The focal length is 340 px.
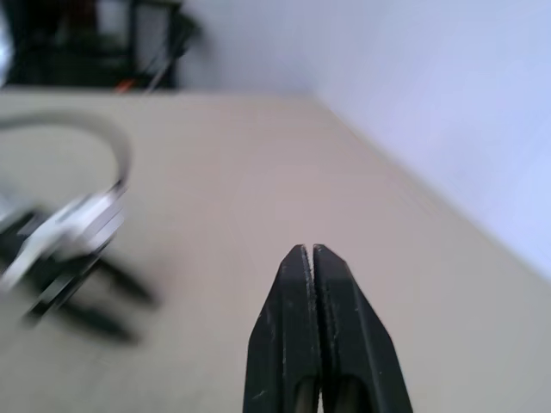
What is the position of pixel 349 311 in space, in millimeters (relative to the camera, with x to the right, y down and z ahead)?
(16, 22, 71)

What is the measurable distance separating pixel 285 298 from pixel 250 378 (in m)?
0.018

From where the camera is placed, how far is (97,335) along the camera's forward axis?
0.271m

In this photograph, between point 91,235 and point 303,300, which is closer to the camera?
point 303,300

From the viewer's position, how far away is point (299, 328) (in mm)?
67

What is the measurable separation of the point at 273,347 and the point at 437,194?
64.3 cm

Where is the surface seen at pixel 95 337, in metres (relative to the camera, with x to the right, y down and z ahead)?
(-0.141, 0.105, 0.270)

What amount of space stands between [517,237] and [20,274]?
24.66 inches

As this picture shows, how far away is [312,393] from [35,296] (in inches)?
9.55

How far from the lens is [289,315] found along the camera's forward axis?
0.069 meters

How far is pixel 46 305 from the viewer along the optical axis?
235 millimetres

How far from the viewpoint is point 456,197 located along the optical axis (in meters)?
0.596

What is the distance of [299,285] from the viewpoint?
0.077m

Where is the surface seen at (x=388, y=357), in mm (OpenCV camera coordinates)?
(22, 29, 65)

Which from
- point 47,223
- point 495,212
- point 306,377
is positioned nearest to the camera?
point 306,377

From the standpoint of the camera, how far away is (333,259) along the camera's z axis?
87 mm

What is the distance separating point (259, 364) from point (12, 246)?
0.227 m

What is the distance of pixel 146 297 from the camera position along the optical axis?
28.9 cm

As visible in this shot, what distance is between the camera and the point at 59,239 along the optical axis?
23.0 centimetres

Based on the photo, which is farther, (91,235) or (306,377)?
(91,235)

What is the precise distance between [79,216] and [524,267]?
0.586 meters

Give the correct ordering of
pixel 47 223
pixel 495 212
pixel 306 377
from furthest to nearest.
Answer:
pixel 495 212 → pixel 47 223 → pixel 306 377

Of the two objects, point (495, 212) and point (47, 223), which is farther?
point (495, 212)
